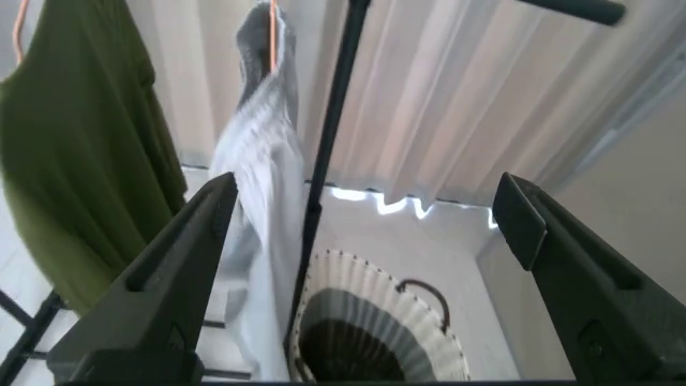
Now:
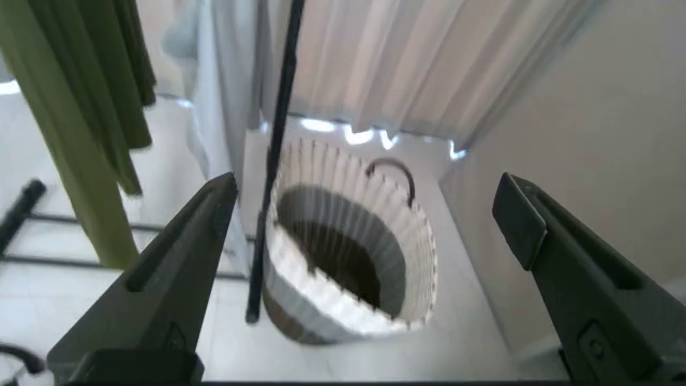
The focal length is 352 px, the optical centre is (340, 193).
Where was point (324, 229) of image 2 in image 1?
[351, 327]
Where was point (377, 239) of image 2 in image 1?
[408, 350]
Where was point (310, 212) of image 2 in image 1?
[336, 311]
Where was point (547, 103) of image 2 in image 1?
[600, 192]
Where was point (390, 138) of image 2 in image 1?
[424, 209]
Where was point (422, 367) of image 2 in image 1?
out of view
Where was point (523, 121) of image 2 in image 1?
[572, 207]
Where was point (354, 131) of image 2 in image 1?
[386, 202]
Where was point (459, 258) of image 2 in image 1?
[499, 352]
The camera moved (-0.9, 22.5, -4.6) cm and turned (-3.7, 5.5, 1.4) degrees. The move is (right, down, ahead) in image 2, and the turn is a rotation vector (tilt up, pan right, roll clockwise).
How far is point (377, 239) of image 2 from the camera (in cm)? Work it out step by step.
In image 1: (408, 350)
Lens distortion: small
Corrected for the turn = (408, 350) rotated by (3.7, -5.5, -1.4) degrees = (376, 320)
Shift in y = 320 - 239 = 81 px
Pixels from centre = 320 - 193 = 127 px
Depth = (focal length · move down - pixels from centre · move ahead) / shift = (352 · 22.5 - 127 · (-4.6)) / 81 = (7920 - (-584.2)) / 81 = 8504.2 / 81 = 105.0 cm
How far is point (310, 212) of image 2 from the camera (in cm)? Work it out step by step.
In image 1: (336, 311)
Lens distortion: small
Corrected for the turn = (336, 311) rotated by (3.7, -5.5, -1.4) degrees = (305, 287)
Shift in y = 287 - 212 = 75 px
Pixels from centre = 287 - 193 = 94 px
Depth = (focal length · move down - pixels from centre · move ahead) / shift = (352 · 22.5 - 94 · (-4.6)) / 75 = (7920 - (-432.4)) / 75 = 8352.4 / 75 = 111.4 cm
